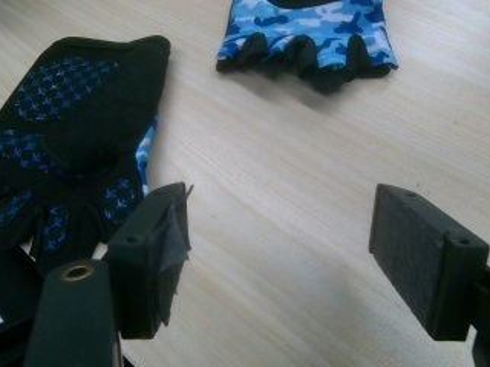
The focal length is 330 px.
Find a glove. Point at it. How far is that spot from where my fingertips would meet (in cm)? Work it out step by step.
Where the fingertips would meet: pixel (275, 202), depth ≈ 11.2 cm
Glove: pixel (49, 187), depth ≈ 14.6 cm
Forward = object depth − fingertip depth = 14.6 − 11.2 = 3.4 cm
Right of the fingertips ≈ -9.7 cm
Down from the fingertips ≈ -0.5 cm
Total distance = √(forward² + right² + down²) = √(3.4² + (-9.7)² + (-0.5)²) = 10.3 cm
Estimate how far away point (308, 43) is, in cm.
16.3
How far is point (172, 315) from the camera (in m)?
0.12
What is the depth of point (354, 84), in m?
0.17
